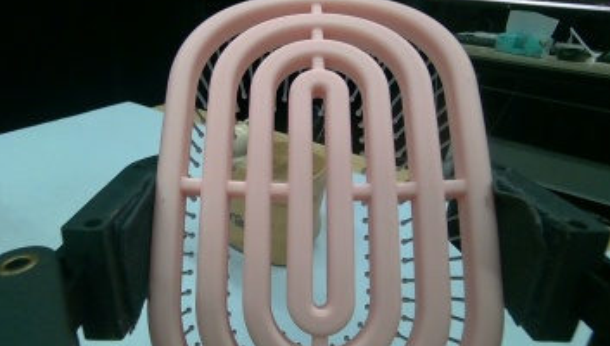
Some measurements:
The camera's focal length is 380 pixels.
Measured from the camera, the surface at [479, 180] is 75 millimetres away.
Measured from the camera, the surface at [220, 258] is 74 millimetres away.
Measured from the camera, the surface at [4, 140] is 438 millimetres away.
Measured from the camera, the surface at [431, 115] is 79 millimetres away.
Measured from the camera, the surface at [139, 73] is 1378 millimetres away.
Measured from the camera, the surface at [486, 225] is 74 millimetres away.
